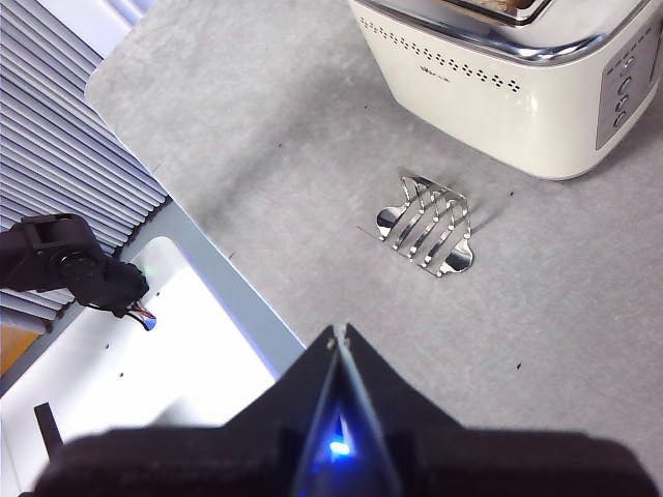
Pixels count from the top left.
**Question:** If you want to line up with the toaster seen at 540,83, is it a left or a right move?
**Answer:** Hmm, right.

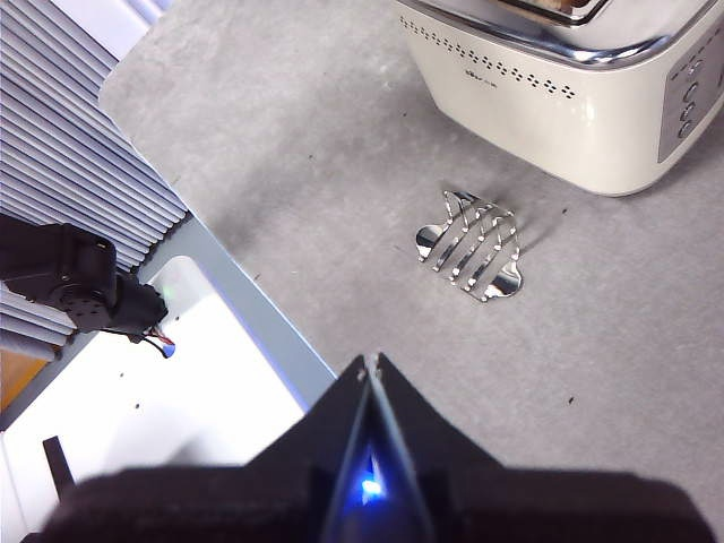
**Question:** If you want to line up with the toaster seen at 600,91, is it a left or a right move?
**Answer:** Hmm, right.

